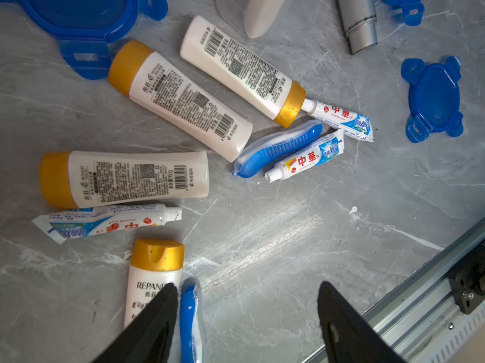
the orange cap at (x=54, y=175) from fingertips, gripper axes (centimeters; count left and up and forward as positive): [+13.9, +2.4, +6.9]
the toothpaste tube at (x=76, y=223) forward separation from the gripper tips along the gripper's pointing direction (centimeters): 6.2
the white bottle at (x=143, y=74) position wrt fingertips (centimeters; count left and up and forward as positive): [+8.2, +8.4, +11.4]
the toothpaste tube at (x=76, y=223) sideways correction (centimeters; positive means left): +13.2
